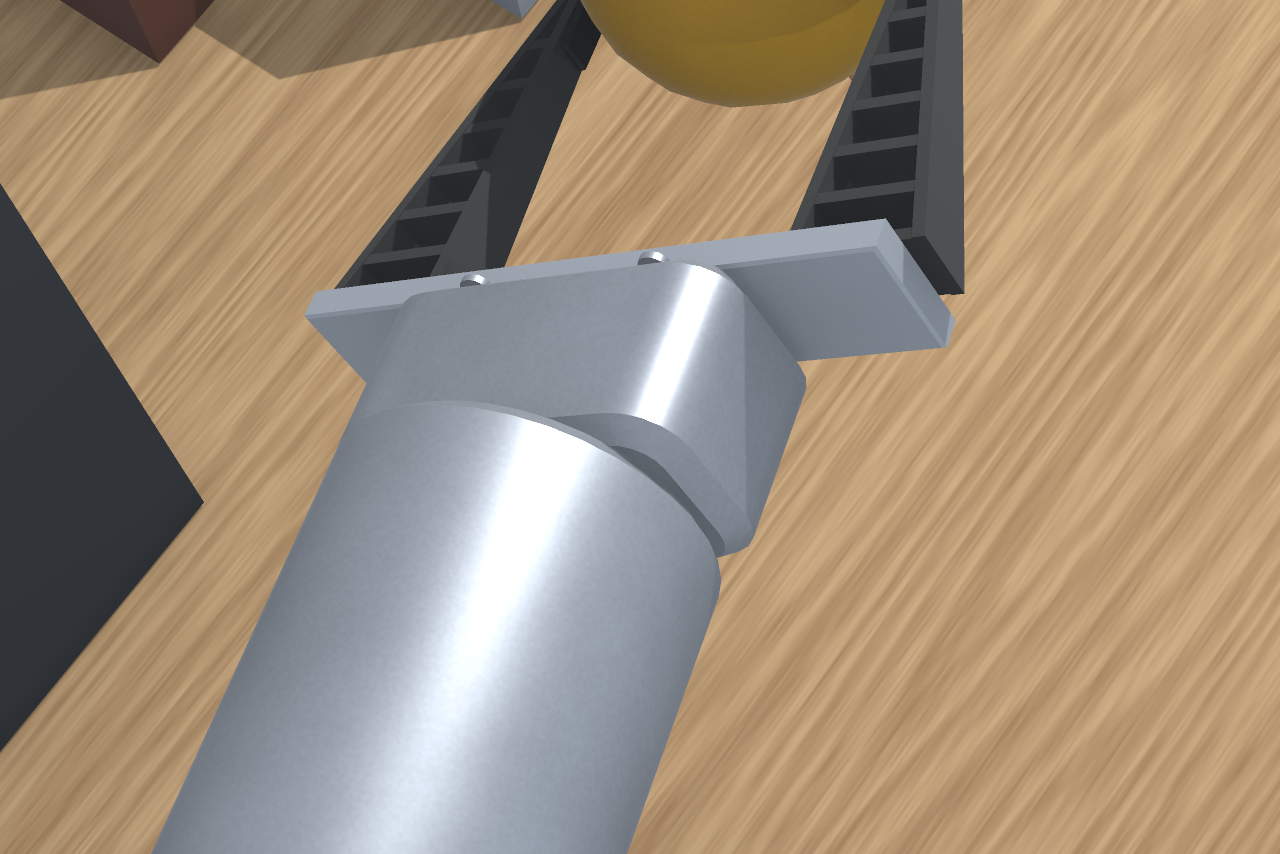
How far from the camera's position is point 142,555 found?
1.503 meters

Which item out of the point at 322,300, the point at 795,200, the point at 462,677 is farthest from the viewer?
the point at 795,200

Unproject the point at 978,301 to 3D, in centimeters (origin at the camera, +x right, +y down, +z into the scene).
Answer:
(19.1, -7.1, 154.6)

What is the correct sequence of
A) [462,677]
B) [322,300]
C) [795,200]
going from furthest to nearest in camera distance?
1. [795,200]
2. [322,300]
3. [462,677]

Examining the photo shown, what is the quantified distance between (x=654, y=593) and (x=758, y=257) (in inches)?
2.07

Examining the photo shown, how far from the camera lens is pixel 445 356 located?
40.8cm

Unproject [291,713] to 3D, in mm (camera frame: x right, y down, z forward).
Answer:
(-45, 37, 355)

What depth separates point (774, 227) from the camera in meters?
1.574

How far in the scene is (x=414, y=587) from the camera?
1.188 ft

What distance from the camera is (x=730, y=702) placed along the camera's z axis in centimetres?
146.8

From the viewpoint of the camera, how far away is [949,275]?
391 millimetres

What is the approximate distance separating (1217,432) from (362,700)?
1.204m

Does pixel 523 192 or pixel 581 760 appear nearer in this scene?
pixel 581 760

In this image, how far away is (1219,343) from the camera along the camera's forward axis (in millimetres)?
1524

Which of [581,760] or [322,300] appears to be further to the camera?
[322,300]

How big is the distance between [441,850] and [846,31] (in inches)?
6.46

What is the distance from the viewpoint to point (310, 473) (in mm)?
1539

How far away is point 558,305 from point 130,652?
114.7cm

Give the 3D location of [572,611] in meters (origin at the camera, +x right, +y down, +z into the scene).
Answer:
(-0.009, 0.025, 0.365)

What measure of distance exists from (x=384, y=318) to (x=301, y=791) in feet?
0.363

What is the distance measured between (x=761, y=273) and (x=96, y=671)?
116.4cm

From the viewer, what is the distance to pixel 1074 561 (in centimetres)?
148.2
